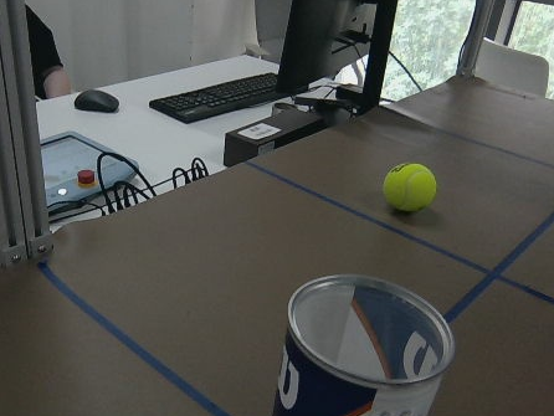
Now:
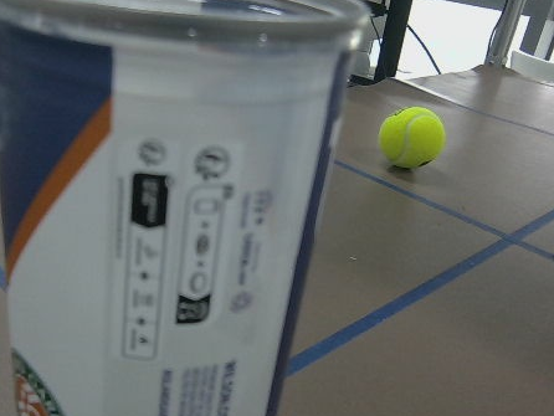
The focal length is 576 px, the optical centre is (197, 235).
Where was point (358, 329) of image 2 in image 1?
hidden
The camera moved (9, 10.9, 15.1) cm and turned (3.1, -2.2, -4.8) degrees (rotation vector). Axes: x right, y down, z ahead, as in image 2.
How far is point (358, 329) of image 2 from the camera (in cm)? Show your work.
Same point in image 1: hidden, so can't triangulate
Depth by eye ≈ 37.5 cm
